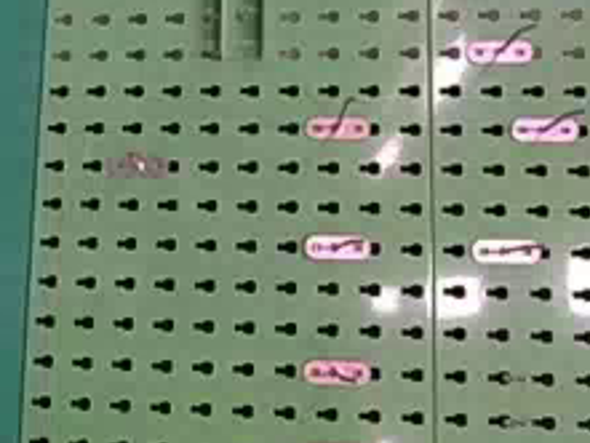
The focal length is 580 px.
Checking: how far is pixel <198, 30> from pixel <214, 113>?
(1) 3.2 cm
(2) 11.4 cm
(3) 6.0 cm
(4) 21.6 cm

2

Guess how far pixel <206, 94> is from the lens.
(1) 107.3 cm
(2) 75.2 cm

2

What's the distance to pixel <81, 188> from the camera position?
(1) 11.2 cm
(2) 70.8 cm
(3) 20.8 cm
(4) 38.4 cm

2

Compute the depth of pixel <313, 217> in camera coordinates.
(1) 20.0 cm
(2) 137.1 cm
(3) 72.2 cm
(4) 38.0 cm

3

